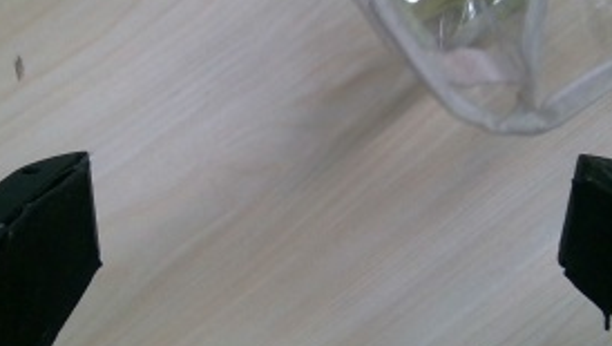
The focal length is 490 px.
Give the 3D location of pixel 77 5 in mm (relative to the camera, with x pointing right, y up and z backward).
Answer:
(-147, 107, -297)

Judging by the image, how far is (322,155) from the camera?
0.284 m

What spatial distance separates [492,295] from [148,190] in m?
0.204

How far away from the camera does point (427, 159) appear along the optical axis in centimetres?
28.3

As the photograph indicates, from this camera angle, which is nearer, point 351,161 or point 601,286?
point 601,286

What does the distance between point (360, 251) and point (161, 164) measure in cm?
12.7

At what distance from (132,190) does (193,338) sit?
0.092 metres

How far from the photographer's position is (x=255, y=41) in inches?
11.50

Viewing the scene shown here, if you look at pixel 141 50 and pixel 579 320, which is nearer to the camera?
pixel 579 320

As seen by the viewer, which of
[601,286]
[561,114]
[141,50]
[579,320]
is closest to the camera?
[601,286]

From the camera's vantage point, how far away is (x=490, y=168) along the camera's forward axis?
0.923ft

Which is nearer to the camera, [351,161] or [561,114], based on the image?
[561,114]

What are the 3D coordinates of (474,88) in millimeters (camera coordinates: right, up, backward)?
(66, 33, -191)

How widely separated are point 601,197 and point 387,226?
19.6 cm

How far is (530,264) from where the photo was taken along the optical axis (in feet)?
0.904

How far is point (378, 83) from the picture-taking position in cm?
28.7

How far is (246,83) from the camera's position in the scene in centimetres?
29.0

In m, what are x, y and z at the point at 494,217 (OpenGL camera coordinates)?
(0.105, -0.025, -0.279)

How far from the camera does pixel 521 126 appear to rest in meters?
0.165

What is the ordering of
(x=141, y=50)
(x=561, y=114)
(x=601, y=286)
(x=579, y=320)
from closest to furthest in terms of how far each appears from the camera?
(x=601, y=286) < (x=561, y=114) < (x=579, y=320) < (x=141, y=50)

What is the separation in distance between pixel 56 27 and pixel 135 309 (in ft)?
0.596

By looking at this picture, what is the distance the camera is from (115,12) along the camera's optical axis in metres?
0.296

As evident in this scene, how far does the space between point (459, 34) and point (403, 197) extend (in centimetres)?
10.1
